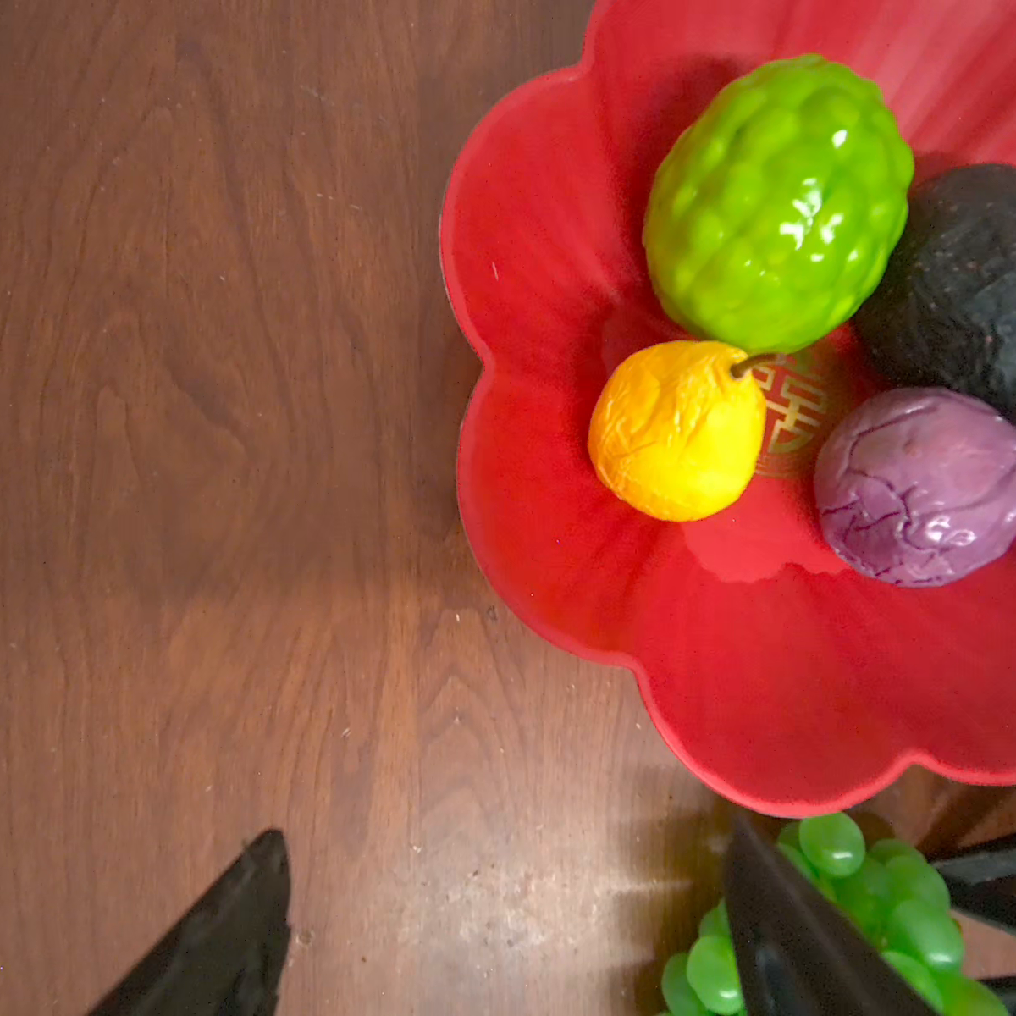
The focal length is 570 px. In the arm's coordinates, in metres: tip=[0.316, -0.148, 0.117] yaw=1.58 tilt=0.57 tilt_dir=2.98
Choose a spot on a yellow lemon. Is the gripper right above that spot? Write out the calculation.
Yellow lemon: pixel (679, 417)
Spot straight below the gripper: (472, 709)
Error right in the picture ≈ 0.056 m
Error up in the picture ≈ 0.083 m
Picture right, in the arm's axes = (cos(yaw), sin(yaw)) = (cos(1.58), sin(1.58)) = (-0.009, 1.000)
Picture up, in the arm's axes = (-sin(yaw), cos(yaw)) = (-1.000, -0.009)
Move = error right × picture right + error up × picture up = 0.056 × (-0.009, 1.000) + 0.083 × (-1.000, -0.009) = (-0.084, 0.055) m
New position = tip + move = (0.316, -0.148) + (-0.084, 0.055) = (0.232, -0.093) m
Length of the move = √((-0.084)² + 0.055²) = 0.100 m
Lined up (within 0.02 m)? 0.100 ≥ 0.02, so no
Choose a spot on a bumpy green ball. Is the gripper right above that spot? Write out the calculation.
Bumpy green ball: pixel (775, 220)
Spot straight below the gripper: (472, 709)
Error right in the picture ≈ 0.081 m
Error up in the picture ≈ 0.134 m
Picture right, in the arm's axes = (cos(yaw), sin(yaw)) = (cos(1.58), sin(1.58)) = (-0.009, 1.000)
Picture up, in the arm's axes = (-sin(yaw), cos(yaw)) = (-1.000, -0.009)
Move = error right × picture right + error up × picture up = 0.081 × (-0.009, 1.000) + 0.134 × (-1.000, -0.009) = (-0.135, 0.080) m
New position = tip + move = (0.316, -0.148) + (-0.135, 0.080) = (0.181, -0.068) m
Length of the move = √((-0.135)² + 0.080²) = 0.157 m
Lined up (within 0.02 m)? 0.157 ≥ 0.02, so no
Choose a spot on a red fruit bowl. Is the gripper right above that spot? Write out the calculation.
Red fruit bowl: pixel (814, 679)
Spot straight below the gripper: (472, 709)
Error right in the picture ≈ 0.107 m
Error up in the picture ≈ 0.012 m
Picture right, in the arm's axes = (cos(yaw), sin(yaw)) = (cos(1.58), sin(1.58)) = (-0.009, 1.000)
Picture up, in the arm's axes = (-sin(yaw), cos(yaw)) = (-1.000, -0.009)
Move = error right × picture right + error up × picture up = 0.107 × (-0.009, 1.000) + 0.012 × (-1.000, -0.009) = (-0.013, 0.107) m
New position = tip + move = (0.316, -0.148) + (-0.013, 0.107) = (0.303, -0.041) m
Length of the move = √((-0.013)² + 0.107²) = 0.108 m
Lined up (within 0.02 m)? 0.108 ≥ 0.02, so no
